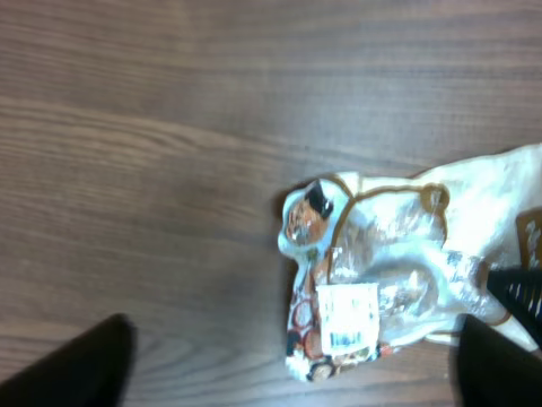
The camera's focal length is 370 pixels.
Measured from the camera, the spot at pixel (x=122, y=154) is 10.7in away.
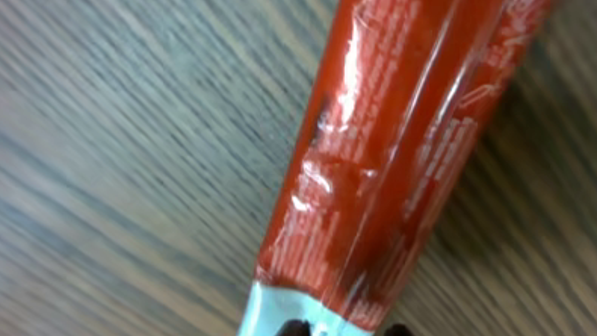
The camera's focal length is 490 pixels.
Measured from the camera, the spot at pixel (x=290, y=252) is 3.8in away.
